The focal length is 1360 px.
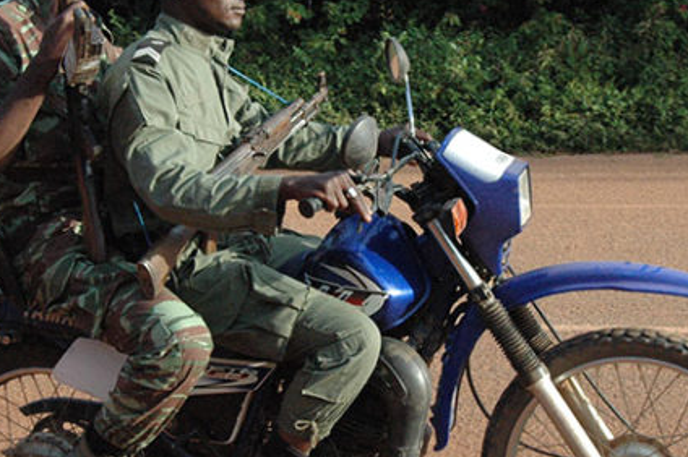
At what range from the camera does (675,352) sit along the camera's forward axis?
354 cm

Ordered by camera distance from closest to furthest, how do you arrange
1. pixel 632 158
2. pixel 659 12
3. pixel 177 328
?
pixel 177 328 → pixel 632 158 → pixel 659 12

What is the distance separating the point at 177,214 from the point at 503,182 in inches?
33.6

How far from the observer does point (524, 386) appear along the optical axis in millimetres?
3610

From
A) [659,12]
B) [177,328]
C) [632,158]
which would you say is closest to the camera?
[177,328]

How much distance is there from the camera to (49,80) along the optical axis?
3.40 metres

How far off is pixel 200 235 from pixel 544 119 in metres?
10.3

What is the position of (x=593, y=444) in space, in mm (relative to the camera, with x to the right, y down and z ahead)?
(664, 578, 3649)

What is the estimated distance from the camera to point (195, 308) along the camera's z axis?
11.5ft

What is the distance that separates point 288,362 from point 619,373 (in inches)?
35.2

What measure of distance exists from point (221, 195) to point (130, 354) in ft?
1.78

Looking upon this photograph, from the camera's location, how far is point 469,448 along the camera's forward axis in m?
5.06

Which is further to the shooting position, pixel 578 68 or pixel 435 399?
pixel 578 68

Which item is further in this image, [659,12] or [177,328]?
[659,12]

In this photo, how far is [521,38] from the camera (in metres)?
15.5

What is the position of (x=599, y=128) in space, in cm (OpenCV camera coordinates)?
(248, -97, 1325)

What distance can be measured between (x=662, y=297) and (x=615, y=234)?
1.41 metres

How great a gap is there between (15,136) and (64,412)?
91 cm

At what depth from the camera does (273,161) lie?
3964 mm

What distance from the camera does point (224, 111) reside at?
3660 millimetres

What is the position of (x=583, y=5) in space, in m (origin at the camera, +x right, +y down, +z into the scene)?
(2.85, -2.66, 16.24)

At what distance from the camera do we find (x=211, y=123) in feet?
11.7

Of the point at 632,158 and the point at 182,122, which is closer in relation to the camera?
the point at 182,122
